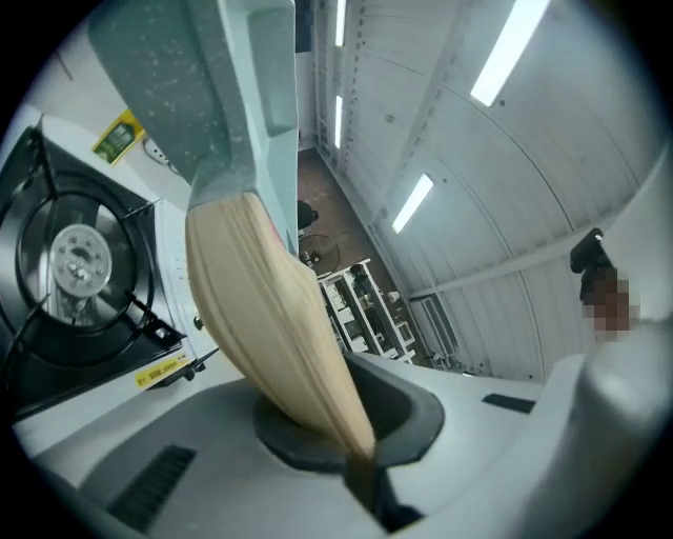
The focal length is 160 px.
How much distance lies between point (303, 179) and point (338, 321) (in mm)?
3934

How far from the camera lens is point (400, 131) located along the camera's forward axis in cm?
183.3

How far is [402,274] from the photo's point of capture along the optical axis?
3.57 metres

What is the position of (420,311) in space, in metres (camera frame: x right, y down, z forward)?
(1.622, 0.742, 2.956)

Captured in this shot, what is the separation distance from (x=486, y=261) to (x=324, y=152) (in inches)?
204.06

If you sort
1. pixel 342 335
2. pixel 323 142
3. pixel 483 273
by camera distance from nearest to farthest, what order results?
pixel 483 273 → pixel 342 335 → pixel 323 142

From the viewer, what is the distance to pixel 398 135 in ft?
6.28

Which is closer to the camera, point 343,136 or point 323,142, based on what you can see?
point 343,136

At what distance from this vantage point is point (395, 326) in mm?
2654

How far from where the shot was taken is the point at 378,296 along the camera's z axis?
108.38 inches

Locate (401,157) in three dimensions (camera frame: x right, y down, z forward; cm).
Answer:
(90.9, -172.2, 194.5)

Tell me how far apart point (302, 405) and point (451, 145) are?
2.36 metres

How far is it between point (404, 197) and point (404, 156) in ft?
2.42

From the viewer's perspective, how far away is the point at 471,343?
84.72 inches

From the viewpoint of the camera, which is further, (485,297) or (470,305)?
(470,305)

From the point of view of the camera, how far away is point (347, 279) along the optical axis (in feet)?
9.45

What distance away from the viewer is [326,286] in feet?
9.47
